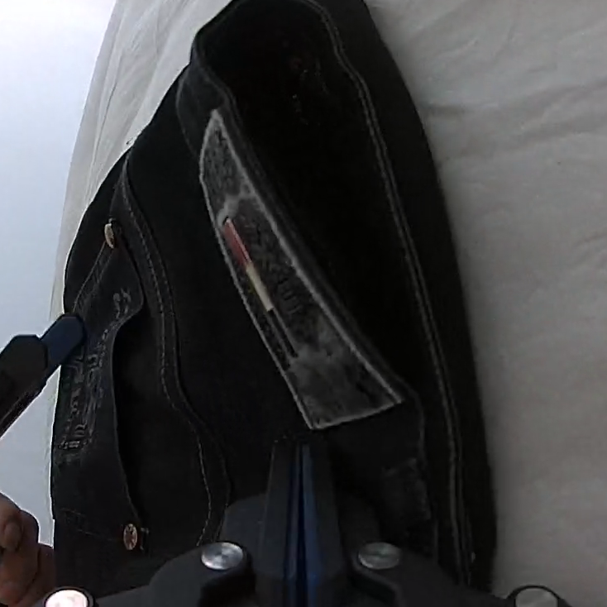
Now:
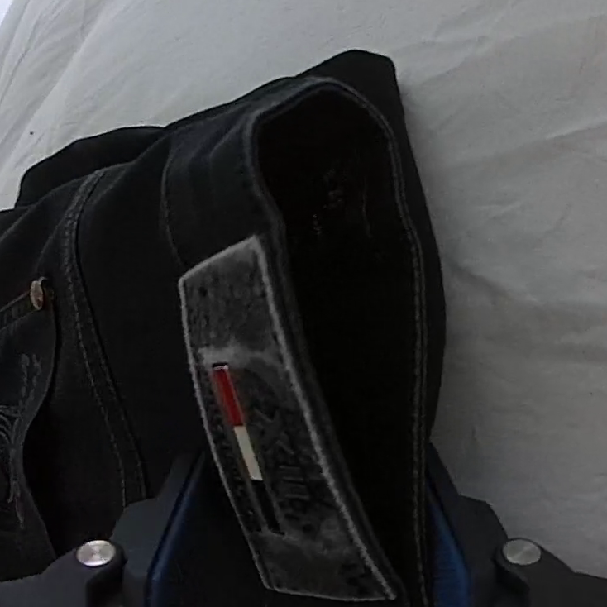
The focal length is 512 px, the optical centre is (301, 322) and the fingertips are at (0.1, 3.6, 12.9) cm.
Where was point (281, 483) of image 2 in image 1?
[283, 303]
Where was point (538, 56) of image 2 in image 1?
out of view
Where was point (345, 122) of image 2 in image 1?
[288, 17]
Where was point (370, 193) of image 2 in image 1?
[321, 60]
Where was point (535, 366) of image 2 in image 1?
[502, 161]
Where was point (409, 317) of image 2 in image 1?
[367, 136]
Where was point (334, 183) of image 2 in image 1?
[301, 66]
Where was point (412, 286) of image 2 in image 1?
[362, 112]
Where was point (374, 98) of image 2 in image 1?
out of view
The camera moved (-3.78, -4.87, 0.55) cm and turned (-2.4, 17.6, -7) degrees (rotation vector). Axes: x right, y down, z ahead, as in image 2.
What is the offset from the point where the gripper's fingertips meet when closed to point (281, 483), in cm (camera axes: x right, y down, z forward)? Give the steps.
In image 1: (283, 303)
Lens distortion: small
With the camera's turn undone = (283, 303) rotated by (2.4, -17.6, 7) degrees = (123, 267)
Shift in y = 267 − 483 = -216 px
Pixels from centre = 267 − 322 = -55 px
Depth = (focal length × move down − pixels from centre × move ahead) / shift = (512 × (-4.87) − (-55) × 0.55) / (-216) = (-2493.44 − (-30.25)) / (-216) = -2463.19 / (-216) = 11.4 cm
Right of the camera = (x − centre x) × depth / focal length = (281 − 301) × 11.4 / 512 = -0.4 cm
Down from the camera = (y − centre y) × depth / focal length = (483 − 322) × 11.4 / 512 = 3.6 cm
From the fingertips = (right, down, depth) − fingertips = (-0.4, 3.6, 11.4) − (0.1, 3.6, 12.9) = (-0.5, 0.0, -1.5) cm
Would closing now pinch that exact spot? yes
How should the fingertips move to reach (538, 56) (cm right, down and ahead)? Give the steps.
In image 1: out of view, so can't triangulate
Depth by eye ≈ 12.6 cm
Right of the camera ≈ 7.1 cm
Down from the camera ≈ -8.0 cm
From the fingertips = (right, down, depth) − fingertips = (7.1, -8.0, 12.6) − (0.1, 3.6, 12.9) = (7.0, -11.6, -0.3) cm
Would closing now pinch that exact spot? no
